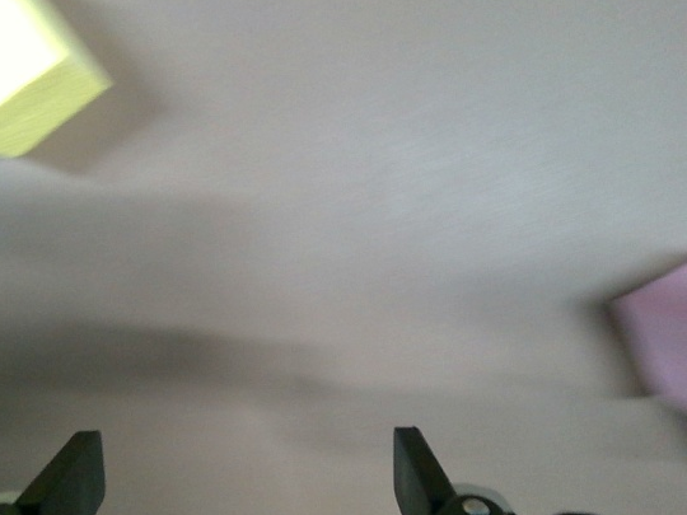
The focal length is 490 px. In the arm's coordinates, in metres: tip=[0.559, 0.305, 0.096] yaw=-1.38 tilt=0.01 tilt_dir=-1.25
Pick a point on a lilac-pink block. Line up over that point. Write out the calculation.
Lilac-pink block: pixel (652, 315)
Spot straight below the gripper: (258, 344)
Offset right in the image ≈ 0.217 m
Offset up in the image ≈ 0.012 m
Image right, in the arm's axes = (cos(yaw), sin(yaw)) = (cos(-1.38), sin(-1.38)) = (0.190, -0.982)
Image up, in the arm's axes = (-sin(yaw), cos(yaw)) = (0.982, 0.190)
Move = offset right × image right + offset up × image up = 0.217 × (0.190, -0.982) + 0.012 × (0.982, 0.190) = (0.053, -0.211) m
New position = tip + move = (0.559, 0.305) + (0.053, -0.211) = (0.612, 0.094) m
Distance to move = √(0.053² + (-0.211)²) = 0.218 m
Already lined up (within 0.02 m)? 0.218 ≥ 0.02, so no
